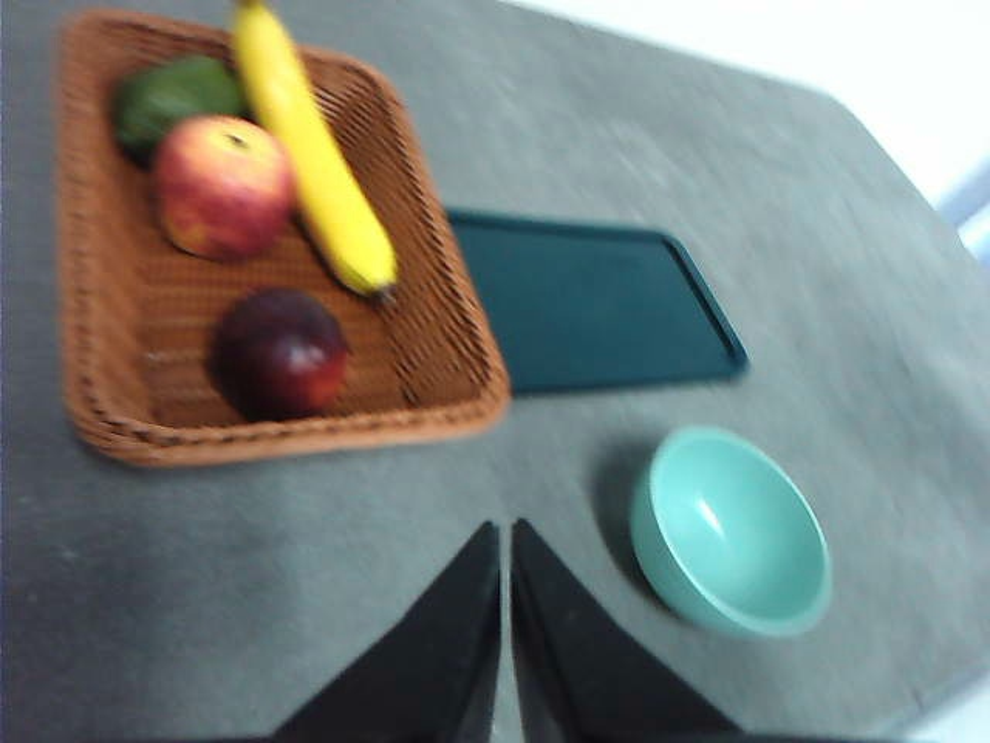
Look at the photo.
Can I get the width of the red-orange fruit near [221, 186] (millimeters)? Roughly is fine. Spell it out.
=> sixty-eight millimetres
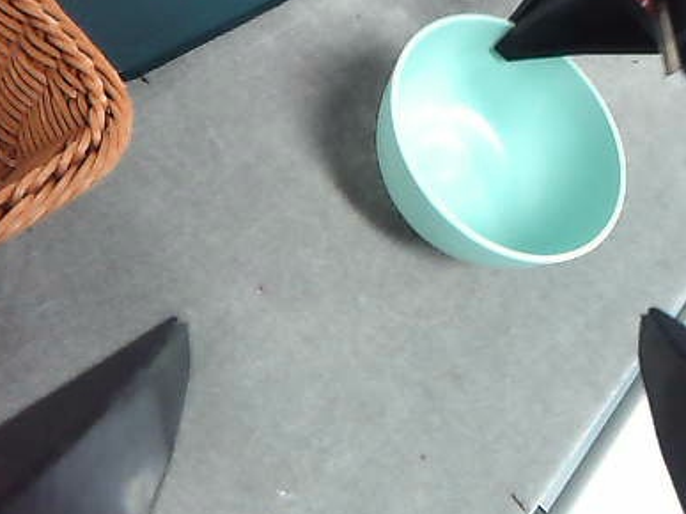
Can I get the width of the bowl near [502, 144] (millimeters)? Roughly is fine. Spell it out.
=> one hundred sixteen millimetres
